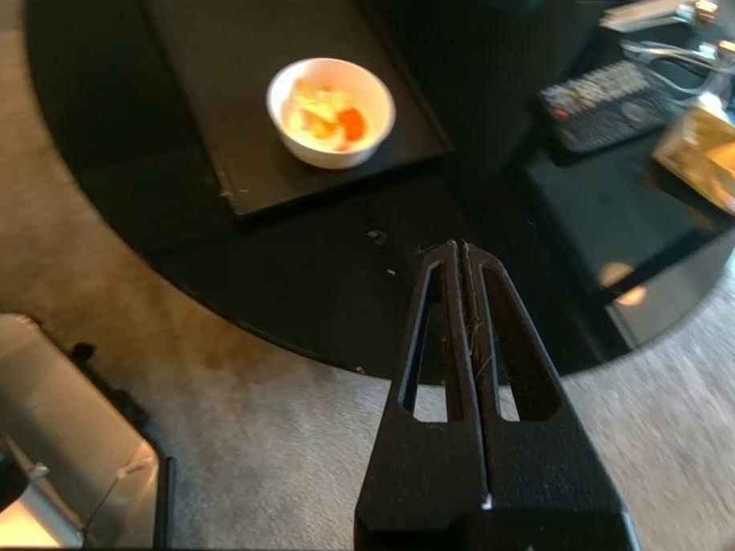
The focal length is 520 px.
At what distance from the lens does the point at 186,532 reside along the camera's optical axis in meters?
0.795

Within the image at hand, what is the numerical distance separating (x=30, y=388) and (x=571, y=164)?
799 mm

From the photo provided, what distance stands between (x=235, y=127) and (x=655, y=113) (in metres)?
0.527

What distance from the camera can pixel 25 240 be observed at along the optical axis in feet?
3.056

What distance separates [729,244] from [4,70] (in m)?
1.261

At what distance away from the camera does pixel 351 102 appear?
0.558 m

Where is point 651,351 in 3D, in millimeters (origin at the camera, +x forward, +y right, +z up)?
(1025, 598, -159)

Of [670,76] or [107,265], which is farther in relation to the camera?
[107,265]

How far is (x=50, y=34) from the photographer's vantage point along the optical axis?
55.9cm

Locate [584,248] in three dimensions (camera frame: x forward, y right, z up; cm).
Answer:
(55.7, 24.4, 3.0)

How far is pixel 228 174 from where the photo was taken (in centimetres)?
52.6

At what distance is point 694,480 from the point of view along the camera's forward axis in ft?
3.054

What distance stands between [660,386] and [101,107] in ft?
3.451

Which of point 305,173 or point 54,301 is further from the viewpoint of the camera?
point 54,301

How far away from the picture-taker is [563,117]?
0.613m

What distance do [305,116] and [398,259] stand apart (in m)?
0.178

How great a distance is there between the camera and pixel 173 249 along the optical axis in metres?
0.492

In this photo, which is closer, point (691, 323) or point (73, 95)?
point (73, 95)

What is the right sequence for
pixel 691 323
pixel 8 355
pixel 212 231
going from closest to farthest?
pixel 212 231, pixel 8 355, pixel 691 323

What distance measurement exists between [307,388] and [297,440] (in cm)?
8.6

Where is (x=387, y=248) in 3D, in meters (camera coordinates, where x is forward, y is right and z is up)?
(0.521, 0.022, 0.027)

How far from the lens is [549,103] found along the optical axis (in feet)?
2.032

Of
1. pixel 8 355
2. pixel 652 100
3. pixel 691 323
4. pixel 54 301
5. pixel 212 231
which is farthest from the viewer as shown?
pixel 691 323
